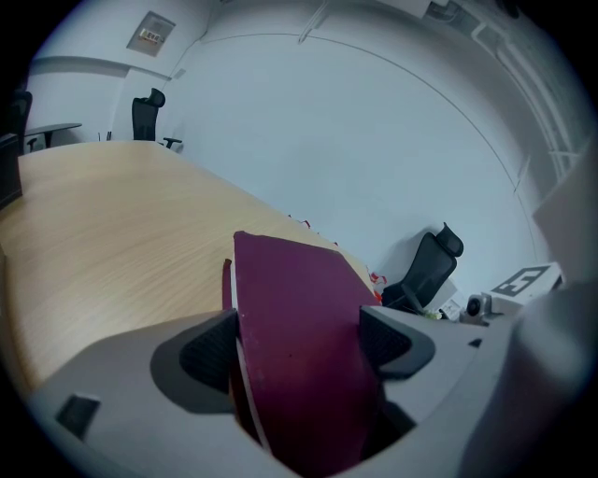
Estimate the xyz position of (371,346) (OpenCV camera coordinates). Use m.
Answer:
(0.056, 0.082, 0.085)

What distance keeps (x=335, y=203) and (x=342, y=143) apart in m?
0.473

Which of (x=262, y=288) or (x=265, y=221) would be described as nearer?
(x=262, y=288)

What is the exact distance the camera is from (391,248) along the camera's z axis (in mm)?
1083

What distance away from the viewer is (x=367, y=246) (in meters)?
1.134

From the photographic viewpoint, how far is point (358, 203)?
3.394ft

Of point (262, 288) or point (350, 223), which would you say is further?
point (350, 223)

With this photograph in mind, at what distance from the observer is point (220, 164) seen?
3.999 ft

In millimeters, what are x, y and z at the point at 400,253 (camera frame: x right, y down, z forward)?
(891, 122, 1074)

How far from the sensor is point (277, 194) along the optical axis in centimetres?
118.6

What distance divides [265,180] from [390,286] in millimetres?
1345

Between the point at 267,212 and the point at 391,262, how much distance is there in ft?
4.056

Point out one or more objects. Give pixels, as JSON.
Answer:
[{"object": "wall sign", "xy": [150, 36]}]

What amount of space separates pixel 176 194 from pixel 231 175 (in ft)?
4.102

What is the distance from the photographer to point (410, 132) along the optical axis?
2.393 feet

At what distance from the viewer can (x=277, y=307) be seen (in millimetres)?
101

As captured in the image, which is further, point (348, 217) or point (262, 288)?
point (348, 217)

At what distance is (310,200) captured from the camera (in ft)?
3.702
